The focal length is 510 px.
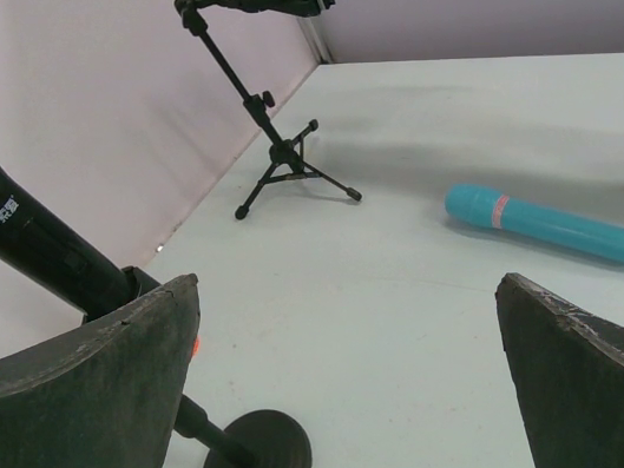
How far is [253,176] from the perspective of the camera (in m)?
0.83

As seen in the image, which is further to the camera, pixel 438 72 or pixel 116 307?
pixel 438 72

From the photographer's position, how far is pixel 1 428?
0.07 m

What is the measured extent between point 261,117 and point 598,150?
41.8 cm

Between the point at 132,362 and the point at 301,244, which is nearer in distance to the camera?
the point at 132,362

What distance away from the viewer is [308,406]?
51.2 cm

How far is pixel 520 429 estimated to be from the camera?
41.2 cm

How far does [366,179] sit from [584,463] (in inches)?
24.78

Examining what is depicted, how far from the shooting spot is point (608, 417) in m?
0.08

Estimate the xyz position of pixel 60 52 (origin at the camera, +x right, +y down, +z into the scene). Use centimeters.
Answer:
(-32.3, -23.5, 67.5)

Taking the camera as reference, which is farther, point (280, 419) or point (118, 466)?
point (280, 419)

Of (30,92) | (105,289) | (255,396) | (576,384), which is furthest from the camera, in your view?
(30,92)

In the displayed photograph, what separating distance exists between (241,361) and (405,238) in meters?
0.24

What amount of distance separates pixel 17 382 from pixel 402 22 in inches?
36.97

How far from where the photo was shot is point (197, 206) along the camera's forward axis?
0.84 m

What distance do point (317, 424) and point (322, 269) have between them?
19.5cm

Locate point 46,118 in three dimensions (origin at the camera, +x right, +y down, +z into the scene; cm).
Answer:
(-33.9, -14.9, 67.5)

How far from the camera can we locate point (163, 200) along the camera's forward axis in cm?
82.6

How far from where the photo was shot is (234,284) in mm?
676

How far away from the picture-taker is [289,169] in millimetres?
796

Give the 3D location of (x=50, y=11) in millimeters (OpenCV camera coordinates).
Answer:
(-329, -282, 658)

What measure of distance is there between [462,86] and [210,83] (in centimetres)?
41.4

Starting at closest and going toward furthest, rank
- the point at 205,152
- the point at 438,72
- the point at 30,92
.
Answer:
the point at 30,92 < the point at 438,72 < the point at 205,152
